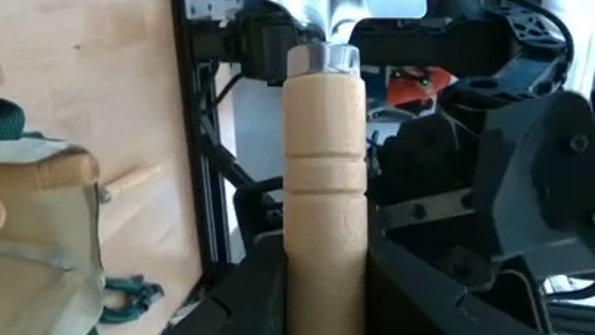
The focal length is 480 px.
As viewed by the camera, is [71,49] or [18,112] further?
[71,49]

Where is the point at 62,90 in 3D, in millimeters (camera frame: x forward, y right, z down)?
(418, -213, -70)

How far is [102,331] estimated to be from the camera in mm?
500

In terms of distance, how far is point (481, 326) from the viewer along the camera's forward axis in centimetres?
6.5

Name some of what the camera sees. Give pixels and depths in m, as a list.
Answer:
- trowel (325, 149): 0.096 m

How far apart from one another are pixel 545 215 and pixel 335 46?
0.327 ft

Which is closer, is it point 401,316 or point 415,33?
point 401,316

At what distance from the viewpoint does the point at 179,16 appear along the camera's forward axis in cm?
60.5

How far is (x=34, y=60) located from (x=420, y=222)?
0.350 metres

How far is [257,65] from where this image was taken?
607 millimetres

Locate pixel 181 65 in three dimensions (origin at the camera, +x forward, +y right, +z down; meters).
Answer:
(0.627, -0.156, -0.136)

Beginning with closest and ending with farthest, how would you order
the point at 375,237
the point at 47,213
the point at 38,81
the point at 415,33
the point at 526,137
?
the point at 375,237, the point at 526,137, the point at 47,213, the point at 38,81, the point at 415,33

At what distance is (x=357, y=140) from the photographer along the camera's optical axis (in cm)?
9.8

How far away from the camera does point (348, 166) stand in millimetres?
96

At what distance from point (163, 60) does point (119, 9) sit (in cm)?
10.5

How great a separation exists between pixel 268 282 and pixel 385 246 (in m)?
0.029

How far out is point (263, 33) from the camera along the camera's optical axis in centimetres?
58.7

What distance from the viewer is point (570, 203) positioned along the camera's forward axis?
154 mm
